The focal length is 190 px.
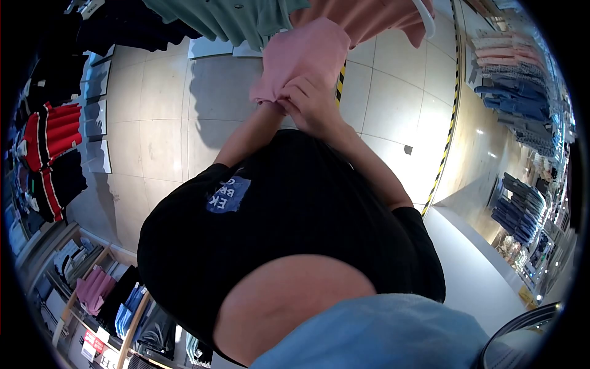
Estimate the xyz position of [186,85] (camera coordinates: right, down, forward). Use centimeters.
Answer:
(-84.3, -80.9, 116.0)

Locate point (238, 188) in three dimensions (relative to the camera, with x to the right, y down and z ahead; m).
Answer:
(-0.075, 0.002, 0.253)

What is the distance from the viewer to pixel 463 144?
4.506 feet

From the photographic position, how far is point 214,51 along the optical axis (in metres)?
1.05

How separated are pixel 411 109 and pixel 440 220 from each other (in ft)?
3.19

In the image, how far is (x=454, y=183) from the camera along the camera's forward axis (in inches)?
58.67

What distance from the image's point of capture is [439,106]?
1380mm

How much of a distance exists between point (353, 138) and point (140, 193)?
1988mm

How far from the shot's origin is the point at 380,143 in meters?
1.41

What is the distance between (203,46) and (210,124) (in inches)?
25.51

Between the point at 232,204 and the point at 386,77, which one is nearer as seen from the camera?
the point at 232,204

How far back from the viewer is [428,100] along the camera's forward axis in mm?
1338

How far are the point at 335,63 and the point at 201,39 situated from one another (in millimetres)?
1309

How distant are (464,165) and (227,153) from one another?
7.646ft

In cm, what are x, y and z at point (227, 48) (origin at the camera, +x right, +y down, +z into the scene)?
(-48.3, -102.1, 105.1)

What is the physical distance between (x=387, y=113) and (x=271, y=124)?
4.382ft

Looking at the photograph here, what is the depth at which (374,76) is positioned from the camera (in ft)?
4.09

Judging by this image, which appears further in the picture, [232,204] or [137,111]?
[137,111]

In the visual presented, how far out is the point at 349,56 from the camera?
1.18 m

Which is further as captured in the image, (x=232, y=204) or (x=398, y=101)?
(x=398, y=101)

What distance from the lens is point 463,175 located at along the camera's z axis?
148.2 cm
